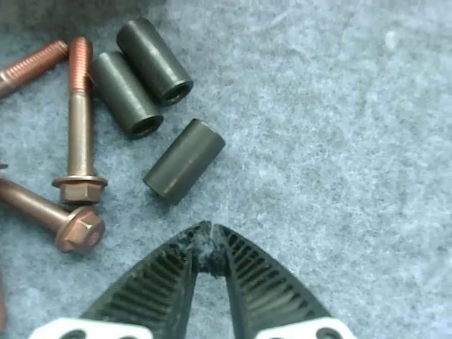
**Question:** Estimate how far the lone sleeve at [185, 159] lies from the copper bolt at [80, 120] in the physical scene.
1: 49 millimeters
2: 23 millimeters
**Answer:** 1: 49 millimeters

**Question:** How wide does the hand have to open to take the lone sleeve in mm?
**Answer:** 17 millimeters

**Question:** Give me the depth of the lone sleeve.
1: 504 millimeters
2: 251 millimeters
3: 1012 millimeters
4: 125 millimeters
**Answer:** 4: 125 millimeters

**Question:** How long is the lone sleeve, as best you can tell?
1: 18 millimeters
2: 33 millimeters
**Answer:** 2: 33 millimeters

